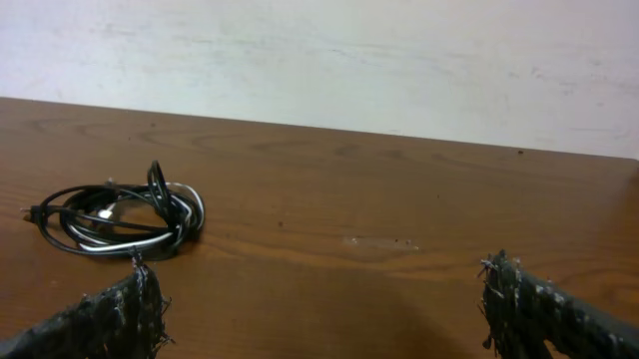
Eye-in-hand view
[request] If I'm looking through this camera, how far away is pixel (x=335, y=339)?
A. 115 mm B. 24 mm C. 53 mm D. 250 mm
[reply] D
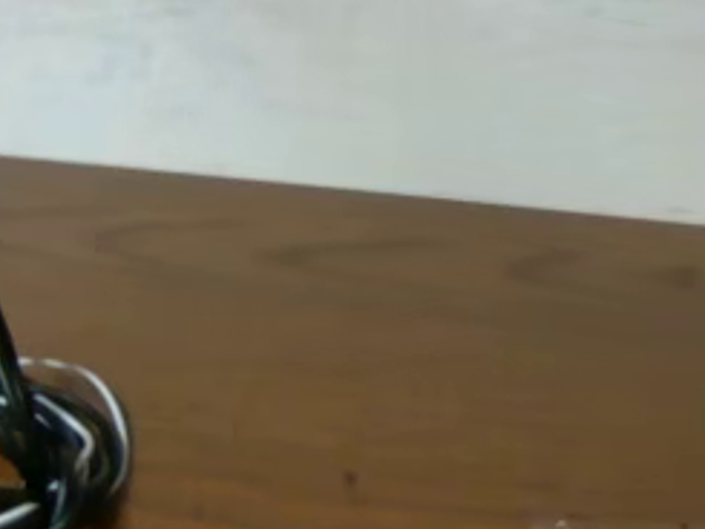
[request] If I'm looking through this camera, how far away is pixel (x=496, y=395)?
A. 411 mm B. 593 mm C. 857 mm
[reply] A
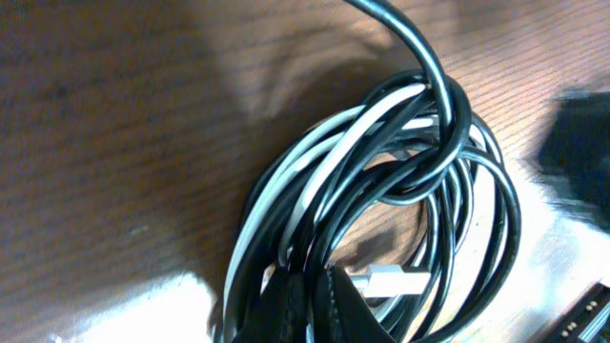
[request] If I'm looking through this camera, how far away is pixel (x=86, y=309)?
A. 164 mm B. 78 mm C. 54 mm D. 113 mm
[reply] B
